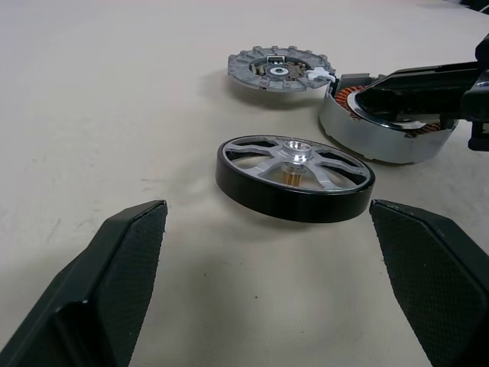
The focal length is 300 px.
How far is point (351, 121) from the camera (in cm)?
19.4
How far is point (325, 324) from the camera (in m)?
0.121
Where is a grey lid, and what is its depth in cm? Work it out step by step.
Position in the image: (273, 69)
Edges: (228, 69), (333, 69)
Apparent size = 333 - 228 = 105 px
Real size: about 8.7 cm
Distance = focal length * real size / apparent size = 300 * 8.7 / 105 = 24.9 cm
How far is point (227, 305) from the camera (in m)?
0.125
